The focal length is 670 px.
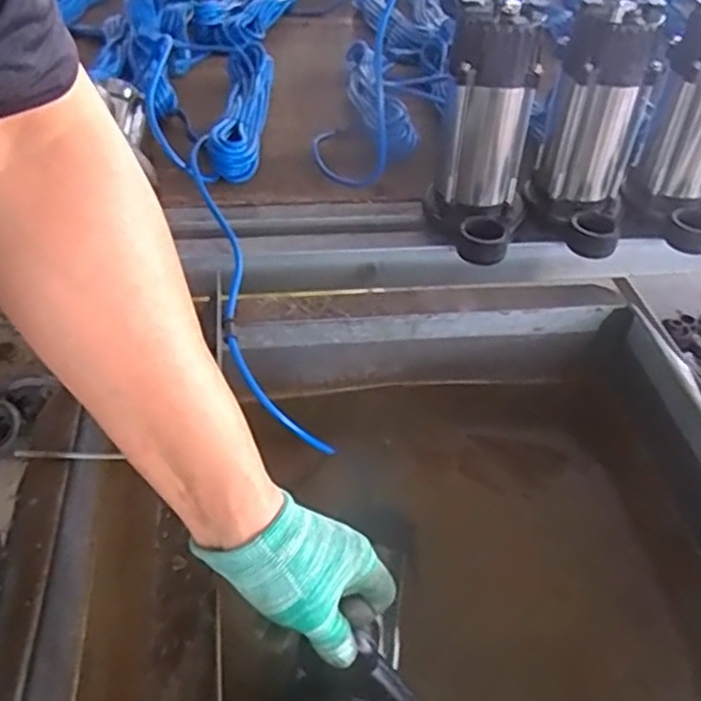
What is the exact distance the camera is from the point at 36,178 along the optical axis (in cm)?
33.8

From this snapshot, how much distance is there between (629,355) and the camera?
70.7cm

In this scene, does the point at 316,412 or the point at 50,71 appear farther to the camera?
the point at 316,412

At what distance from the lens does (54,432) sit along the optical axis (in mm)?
547

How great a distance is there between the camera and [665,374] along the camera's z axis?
0.639 meters

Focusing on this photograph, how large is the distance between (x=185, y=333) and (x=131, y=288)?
0.039 metres

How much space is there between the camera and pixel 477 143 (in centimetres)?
73.2

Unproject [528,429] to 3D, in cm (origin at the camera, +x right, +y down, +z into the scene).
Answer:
(20.4, 9.1, 74.9)

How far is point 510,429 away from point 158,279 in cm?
49.4

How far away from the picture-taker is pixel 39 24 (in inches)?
11.98

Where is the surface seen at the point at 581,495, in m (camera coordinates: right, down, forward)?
(0.252, 0.158, 0.704)

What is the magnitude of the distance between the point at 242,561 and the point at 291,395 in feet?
1.155

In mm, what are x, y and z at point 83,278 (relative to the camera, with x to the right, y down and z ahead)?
(-136, -36, 350)

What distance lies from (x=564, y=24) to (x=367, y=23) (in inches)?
14.84

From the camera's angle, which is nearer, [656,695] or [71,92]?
[71,92]

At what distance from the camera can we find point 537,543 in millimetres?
663

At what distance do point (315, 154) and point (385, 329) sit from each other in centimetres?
32.4

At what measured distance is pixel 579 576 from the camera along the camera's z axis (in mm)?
639

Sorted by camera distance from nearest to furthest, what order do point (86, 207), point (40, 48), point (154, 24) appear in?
1. point (40, 48)
2. point (86, 207)
3. point (154, 24)

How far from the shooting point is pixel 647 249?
788 mm

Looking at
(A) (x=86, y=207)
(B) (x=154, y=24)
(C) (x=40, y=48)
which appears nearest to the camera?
(C) (x=40, y=48)

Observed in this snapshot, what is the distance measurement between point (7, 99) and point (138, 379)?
0.143 metres

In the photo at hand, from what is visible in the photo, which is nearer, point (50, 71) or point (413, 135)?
point (50, 71)
